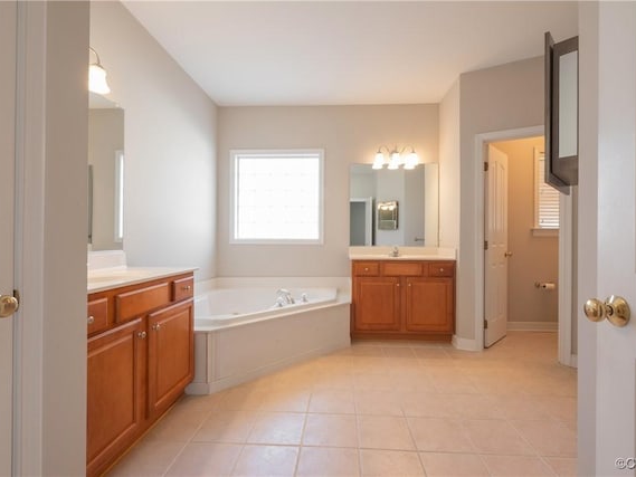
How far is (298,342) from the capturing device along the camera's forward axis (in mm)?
2783

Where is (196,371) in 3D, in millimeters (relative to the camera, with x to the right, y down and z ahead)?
(-805, 883, 2203)

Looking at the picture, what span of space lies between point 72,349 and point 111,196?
1.43 m

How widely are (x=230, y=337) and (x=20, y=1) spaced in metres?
1.99

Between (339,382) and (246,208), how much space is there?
2380 millimetres

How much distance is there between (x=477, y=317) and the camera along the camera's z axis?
9.95 feet

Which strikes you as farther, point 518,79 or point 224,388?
point 518,79

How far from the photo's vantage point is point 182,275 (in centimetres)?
201

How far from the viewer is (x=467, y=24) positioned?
2.32 m

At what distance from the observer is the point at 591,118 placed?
1.00m

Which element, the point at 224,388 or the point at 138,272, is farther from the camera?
the point at 224,388

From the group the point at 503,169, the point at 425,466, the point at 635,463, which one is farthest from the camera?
the point at 503,169

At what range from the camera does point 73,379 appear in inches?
36.8

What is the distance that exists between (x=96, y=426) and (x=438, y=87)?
373cm

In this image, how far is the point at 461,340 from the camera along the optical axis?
3.10 m

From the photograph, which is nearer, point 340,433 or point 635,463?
point 635,463

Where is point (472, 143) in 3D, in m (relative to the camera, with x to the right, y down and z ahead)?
(1.46, -0.90, 3.05)

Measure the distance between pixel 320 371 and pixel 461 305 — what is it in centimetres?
152

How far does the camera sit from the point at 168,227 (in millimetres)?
2786

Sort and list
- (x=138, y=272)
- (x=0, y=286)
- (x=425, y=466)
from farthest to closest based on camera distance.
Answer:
(x=138, y=272) → (x=425, y=466) → (x=0, y=286)

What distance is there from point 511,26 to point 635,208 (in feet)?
8.05

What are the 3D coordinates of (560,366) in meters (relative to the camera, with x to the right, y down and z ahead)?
(2.00, 1.06, 2.65)

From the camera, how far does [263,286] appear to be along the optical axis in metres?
3.85
